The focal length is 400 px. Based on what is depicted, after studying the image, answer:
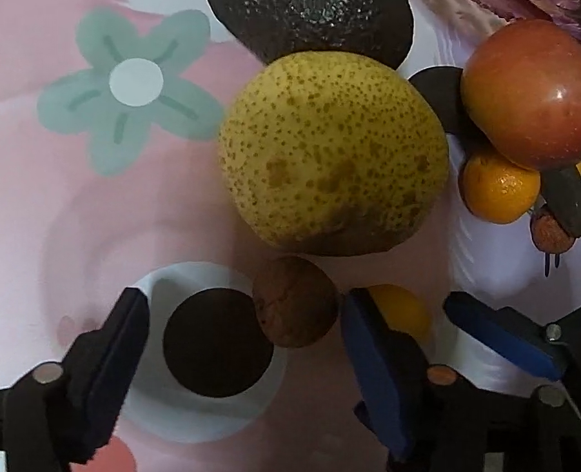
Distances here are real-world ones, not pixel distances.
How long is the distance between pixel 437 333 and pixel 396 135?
118mm

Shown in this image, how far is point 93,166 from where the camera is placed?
5.01 inches

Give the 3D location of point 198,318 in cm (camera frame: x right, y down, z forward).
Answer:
(-3.2, 3.0, 13.8)

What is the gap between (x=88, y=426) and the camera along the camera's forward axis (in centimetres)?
6.6

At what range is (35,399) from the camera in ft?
0.207

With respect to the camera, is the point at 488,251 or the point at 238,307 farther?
the point at 488,251

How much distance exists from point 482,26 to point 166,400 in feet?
0.938

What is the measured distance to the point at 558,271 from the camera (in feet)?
0.748

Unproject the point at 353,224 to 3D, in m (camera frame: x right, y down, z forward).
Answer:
(0.017, -0.003, 0.105)

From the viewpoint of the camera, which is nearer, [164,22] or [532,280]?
[164,22]

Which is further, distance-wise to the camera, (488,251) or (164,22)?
(488,251)

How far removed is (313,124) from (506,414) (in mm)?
82

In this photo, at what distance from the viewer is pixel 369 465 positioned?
0.160m

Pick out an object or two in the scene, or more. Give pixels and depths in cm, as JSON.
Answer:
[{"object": "red apple", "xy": [534, 95], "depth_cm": 11.8}, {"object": "small brown fruit", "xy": [296, 302], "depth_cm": 12.4}, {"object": "dark avocado", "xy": [309, 5], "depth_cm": 11.5}, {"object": "yellow pear", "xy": [334, 153], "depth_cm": 9.3}]

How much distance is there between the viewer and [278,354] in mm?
148

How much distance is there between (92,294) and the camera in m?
0.124

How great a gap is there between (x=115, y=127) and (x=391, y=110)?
3.82 inches

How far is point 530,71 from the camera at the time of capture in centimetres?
11.8
